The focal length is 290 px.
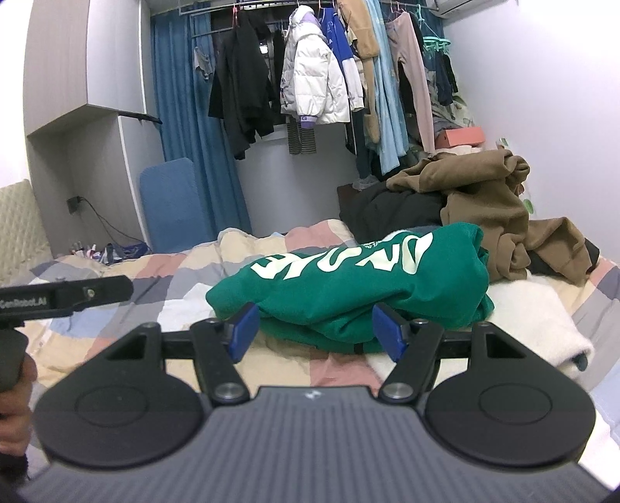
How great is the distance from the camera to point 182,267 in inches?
36.09

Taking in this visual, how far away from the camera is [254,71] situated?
1341 mm

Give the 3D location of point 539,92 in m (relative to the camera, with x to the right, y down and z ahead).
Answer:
(1.540, -1.020, 1.320)

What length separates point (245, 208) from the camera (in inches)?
105.75

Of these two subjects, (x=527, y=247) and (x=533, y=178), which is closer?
(x=527, y=247)

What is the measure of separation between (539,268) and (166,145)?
259.8cm

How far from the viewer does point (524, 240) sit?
51.7 cm

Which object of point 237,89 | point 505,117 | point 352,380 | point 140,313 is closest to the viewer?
point 352,380

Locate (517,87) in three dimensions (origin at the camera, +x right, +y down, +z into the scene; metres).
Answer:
(1.485, -1.124, 1.488)

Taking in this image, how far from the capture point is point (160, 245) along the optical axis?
1.674 m

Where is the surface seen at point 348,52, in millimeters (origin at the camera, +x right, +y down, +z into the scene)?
(191, -1078, 1380)

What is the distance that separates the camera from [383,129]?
1.716m

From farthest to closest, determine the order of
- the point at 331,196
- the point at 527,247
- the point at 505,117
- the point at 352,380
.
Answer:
1. the point at 331,196
2. the point at 505,117
3. the point at 527,247
4. the point at 352,380

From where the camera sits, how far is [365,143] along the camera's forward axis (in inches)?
71.36

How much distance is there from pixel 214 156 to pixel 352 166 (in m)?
1.357

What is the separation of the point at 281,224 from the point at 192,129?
128.7cm

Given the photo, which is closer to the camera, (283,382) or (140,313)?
(283,382)

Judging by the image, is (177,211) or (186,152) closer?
(177,211)

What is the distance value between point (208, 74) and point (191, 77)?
0.939 ft

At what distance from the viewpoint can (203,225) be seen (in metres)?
1.701

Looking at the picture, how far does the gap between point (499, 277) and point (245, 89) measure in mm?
1472

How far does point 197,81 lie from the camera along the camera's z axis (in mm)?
2106

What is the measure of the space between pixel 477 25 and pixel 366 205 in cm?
217.4
